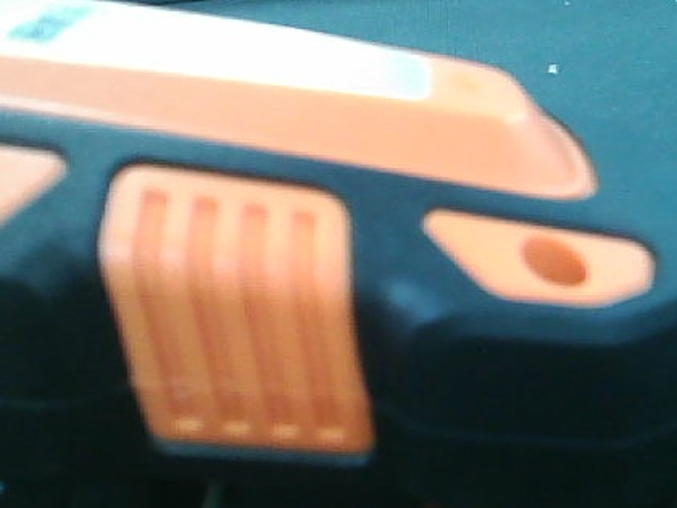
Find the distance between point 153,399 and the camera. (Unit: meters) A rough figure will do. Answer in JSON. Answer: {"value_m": 0.07}
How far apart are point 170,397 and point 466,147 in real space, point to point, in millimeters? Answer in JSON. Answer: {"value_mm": 34}
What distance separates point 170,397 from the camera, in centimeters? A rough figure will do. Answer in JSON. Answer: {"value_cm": 7}
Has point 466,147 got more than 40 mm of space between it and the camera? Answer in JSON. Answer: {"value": true}
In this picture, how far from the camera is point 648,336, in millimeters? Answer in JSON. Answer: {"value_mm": 61}
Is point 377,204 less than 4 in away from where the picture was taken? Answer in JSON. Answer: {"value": true}
